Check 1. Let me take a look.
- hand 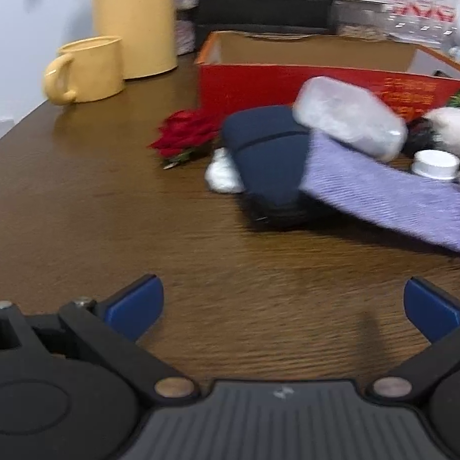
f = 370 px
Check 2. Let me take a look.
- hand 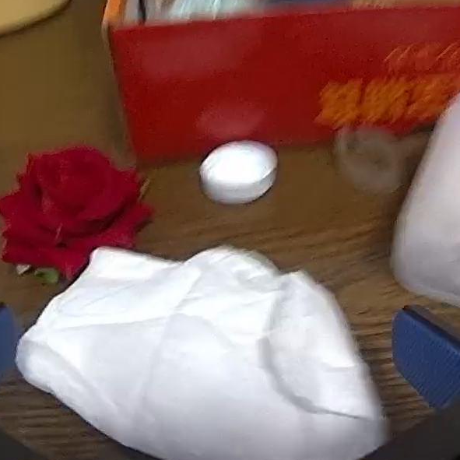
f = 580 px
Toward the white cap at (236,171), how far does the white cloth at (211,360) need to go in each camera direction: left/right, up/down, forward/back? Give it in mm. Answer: Right by 12 millimeters; up by 43 millimeters; forward by 117 millimeters
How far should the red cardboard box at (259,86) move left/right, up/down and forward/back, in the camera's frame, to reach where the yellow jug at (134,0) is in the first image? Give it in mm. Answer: Left by 204 millimeters; up by 190 millimeters; forward by 133 millimeters
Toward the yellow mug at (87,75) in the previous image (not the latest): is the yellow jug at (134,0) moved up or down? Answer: Down
